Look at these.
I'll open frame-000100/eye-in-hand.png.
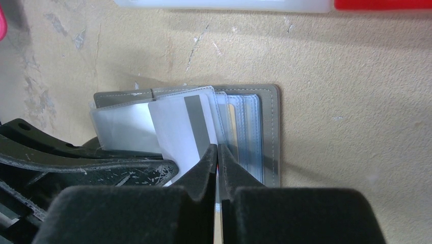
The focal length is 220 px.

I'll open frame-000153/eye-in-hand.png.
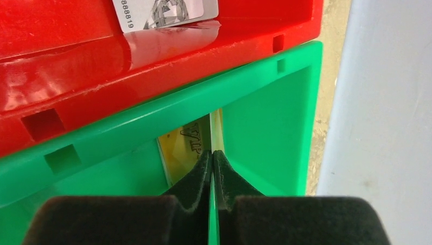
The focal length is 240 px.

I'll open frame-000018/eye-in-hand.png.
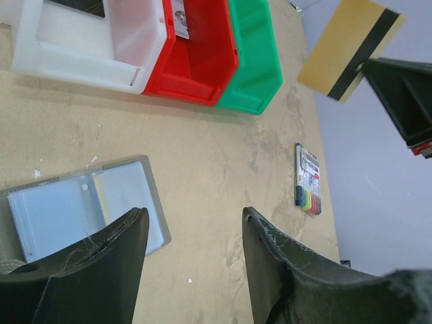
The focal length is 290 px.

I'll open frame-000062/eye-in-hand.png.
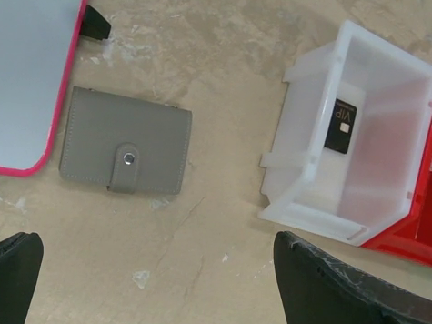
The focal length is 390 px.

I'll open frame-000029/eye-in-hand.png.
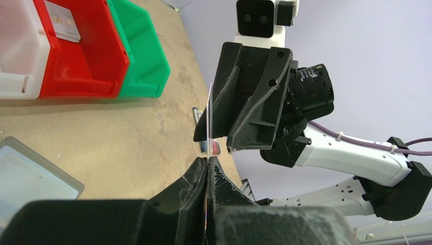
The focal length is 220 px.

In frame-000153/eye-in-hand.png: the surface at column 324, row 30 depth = 26 cm
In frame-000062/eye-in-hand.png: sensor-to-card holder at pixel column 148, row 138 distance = 33 cm
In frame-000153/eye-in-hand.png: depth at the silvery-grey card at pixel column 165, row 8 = 13 cm
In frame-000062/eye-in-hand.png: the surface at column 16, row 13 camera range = 24 cm
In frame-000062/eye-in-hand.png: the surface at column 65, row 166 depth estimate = 30 cm
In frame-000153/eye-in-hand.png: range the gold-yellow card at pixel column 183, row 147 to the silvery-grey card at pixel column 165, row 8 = 9 cm
